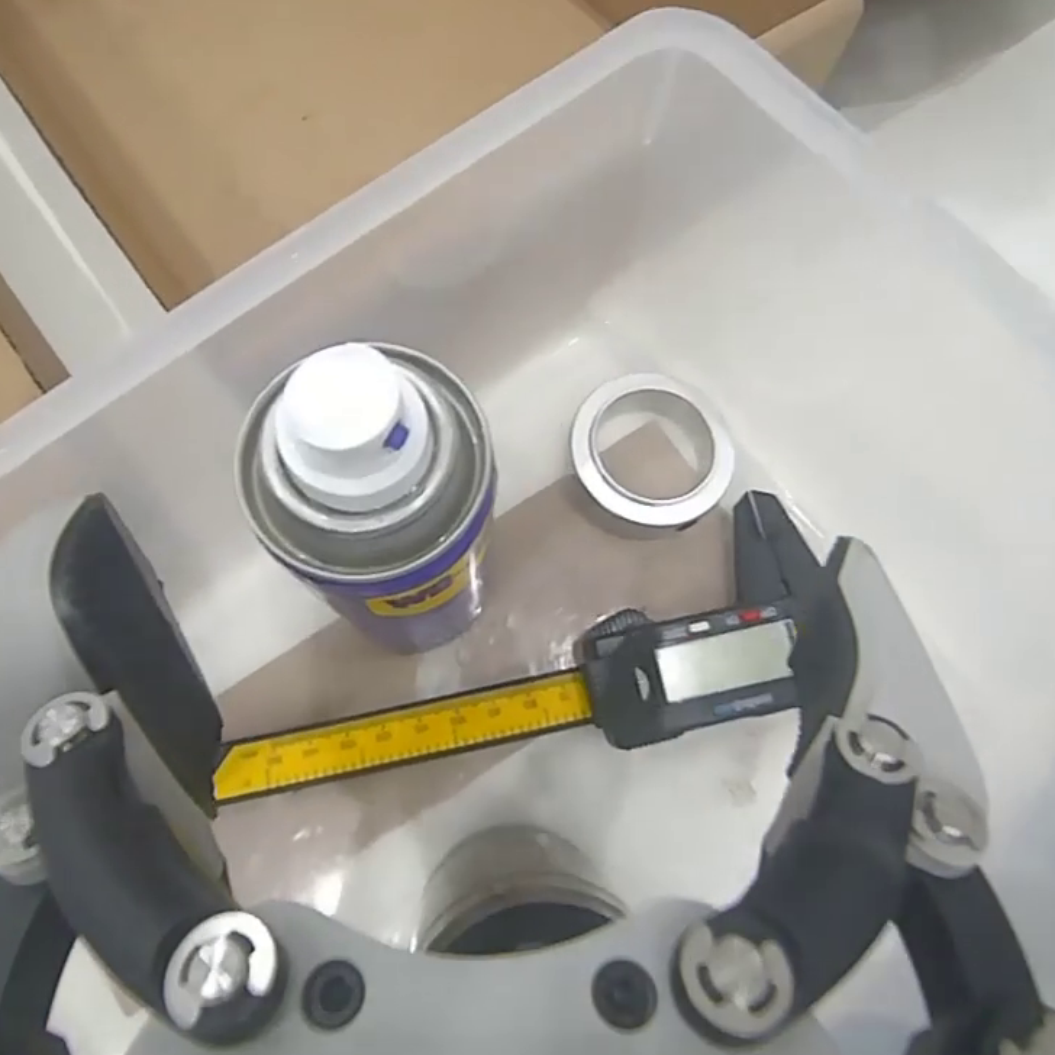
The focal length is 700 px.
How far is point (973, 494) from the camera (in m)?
0.170
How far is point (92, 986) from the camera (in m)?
0.176
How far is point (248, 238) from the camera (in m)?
0.245
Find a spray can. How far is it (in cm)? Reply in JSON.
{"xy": [367, 449], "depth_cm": 9.9}
